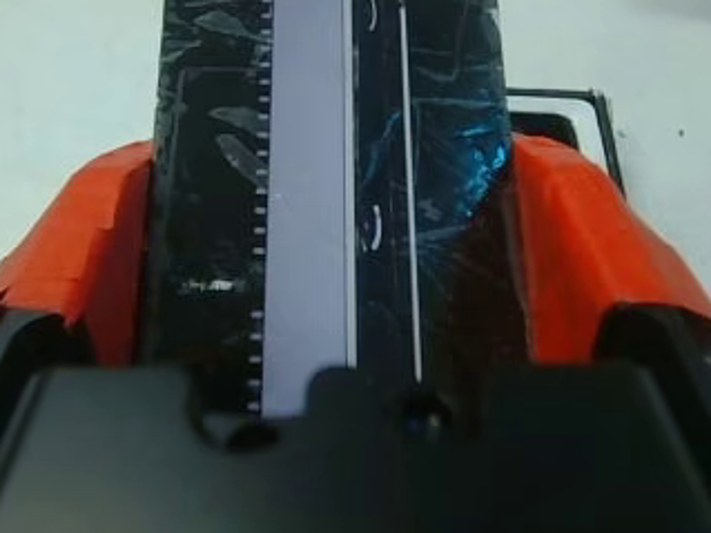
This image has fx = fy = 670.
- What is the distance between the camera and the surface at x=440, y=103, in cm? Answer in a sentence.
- The z-distance from the camera to the surface at x=440, y=103 is 11.6 centimetres.
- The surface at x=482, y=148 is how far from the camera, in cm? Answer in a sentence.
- The surface at x=482, y=148 sits 11.5 centimetres from the camera.
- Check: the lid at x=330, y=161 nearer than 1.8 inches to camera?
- No.
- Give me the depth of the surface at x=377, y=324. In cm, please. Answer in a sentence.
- The surface at x=377, y=324 has a depth from the camera of 10.4 centimetres.
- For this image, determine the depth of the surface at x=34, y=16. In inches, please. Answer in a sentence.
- The surface at x=34, y=16 is at a depth of 12.4 inches.
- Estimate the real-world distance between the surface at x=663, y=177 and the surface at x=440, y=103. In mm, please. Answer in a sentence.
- The surface at x=663, y=177 and the surface at x=440, y=103 sit about 147 millimetres from each other.
